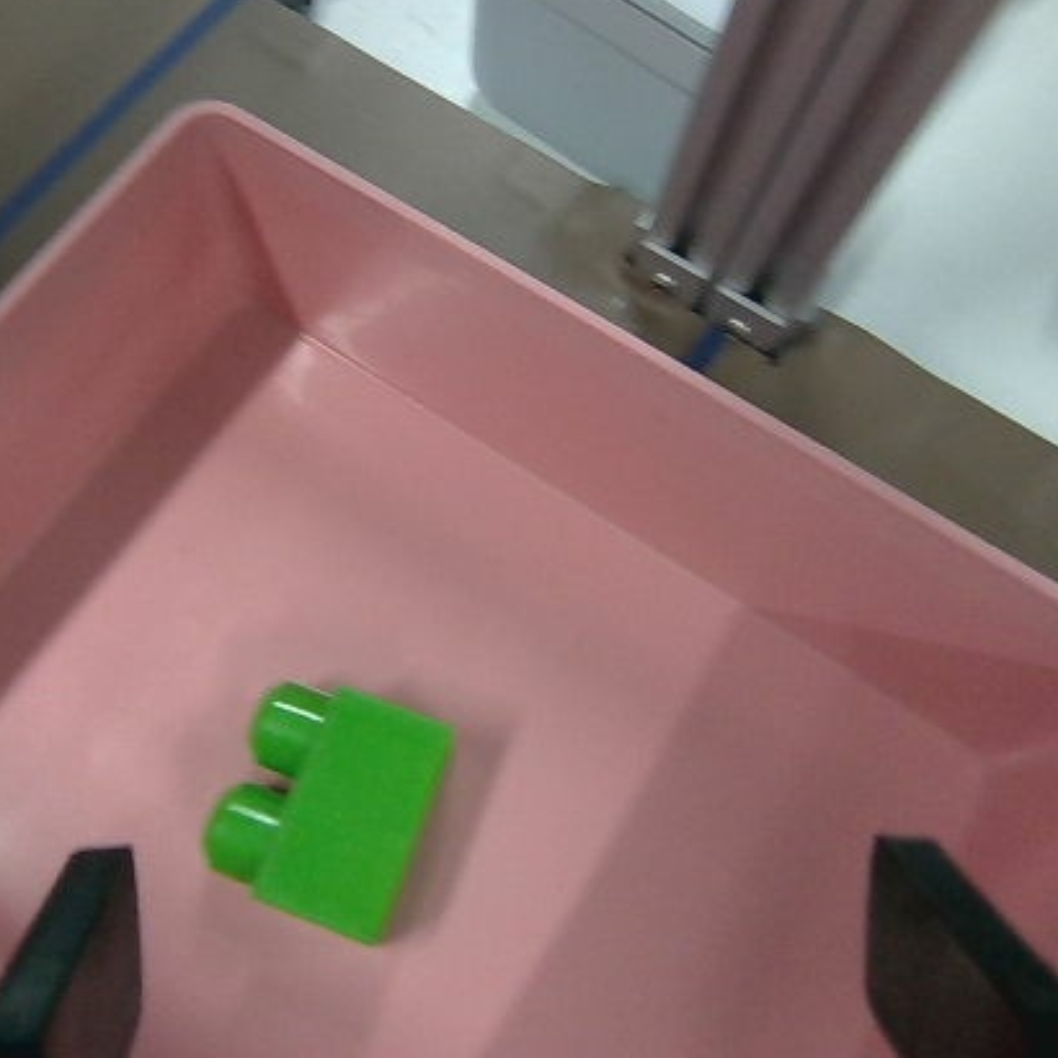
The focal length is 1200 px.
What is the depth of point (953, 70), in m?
0.290
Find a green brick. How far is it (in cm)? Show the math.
Pixel: (331, 808)
Opposite edges: (284, 913), (371, 695)
Size in pixels = √((371 − 284)² + (913 − 695)²) = 235 px
Physical size ≈ 6.4 cm
Distance = focal length × physical size ÷ size in pixels = 1200 × 6.4 ÷ 235 = 32.7 cm
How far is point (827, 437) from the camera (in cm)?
42.3
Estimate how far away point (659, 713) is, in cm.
38.4
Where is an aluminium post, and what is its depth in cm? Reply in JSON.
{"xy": [868, 52], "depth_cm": 30.1}
